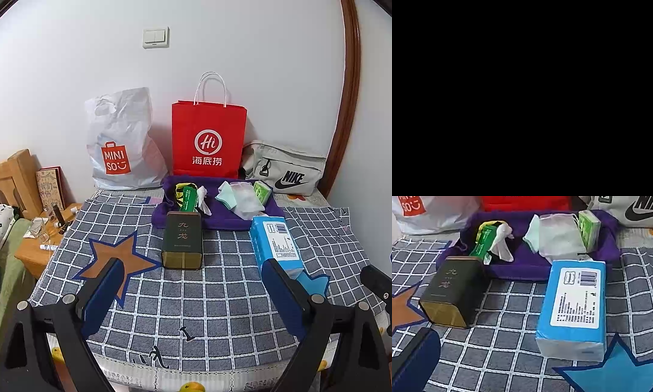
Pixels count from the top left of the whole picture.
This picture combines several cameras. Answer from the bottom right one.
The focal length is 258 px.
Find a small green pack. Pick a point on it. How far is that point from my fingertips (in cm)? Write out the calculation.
Where the fingertips would meet: pixel (552, 327), depth: about 12.9 cm
Small green pack: pixel (589, 227), depth: about 49.6 cm
Ahead = object depth - fingertip depth = 49.6 - 12.9 = 36.7 cm
Right of the fingertips: about 7.5 cm
Down from the fingertips: about -9.3 cm
Total distance = sqrt(ahead^2 + right^2 + down^2) = sqrt(36.7^2 + 7.5^2 + (-9.3)^2) = 38.6 cm
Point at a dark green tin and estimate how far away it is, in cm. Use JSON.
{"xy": [453, 292], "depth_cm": 38.5}
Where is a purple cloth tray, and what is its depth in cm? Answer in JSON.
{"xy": [520, 269], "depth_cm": 46.2}
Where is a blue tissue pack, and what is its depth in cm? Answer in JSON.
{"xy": [573, 306], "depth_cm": 35.2}
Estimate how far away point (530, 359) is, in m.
0.35
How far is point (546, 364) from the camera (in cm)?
34.1
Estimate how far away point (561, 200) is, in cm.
61.3
